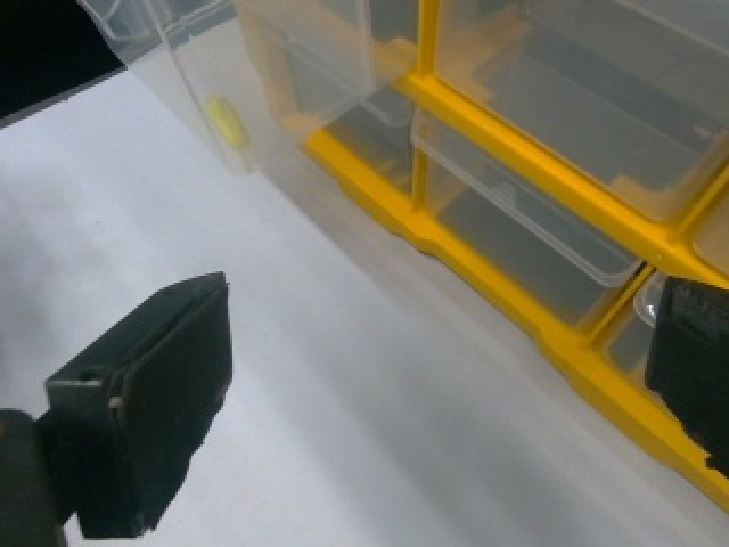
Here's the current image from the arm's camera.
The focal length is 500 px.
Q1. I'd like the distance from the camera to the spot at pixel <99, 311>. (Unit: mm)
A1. Depth: 303 mm.

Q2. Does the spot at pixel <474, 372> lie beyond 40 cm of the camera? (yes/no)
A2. No

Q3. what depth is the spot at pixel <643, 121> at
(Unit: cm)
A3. That's 14.8 cm.

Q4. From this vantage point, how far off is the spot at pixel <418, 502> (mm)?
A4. About 237 mm from the camera.

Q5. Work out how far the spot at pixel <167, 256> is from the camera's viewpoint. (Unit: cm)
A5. 32.1 cm from the camera.

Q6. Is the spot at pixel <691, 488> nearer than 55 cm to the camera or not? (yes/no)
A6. Yes

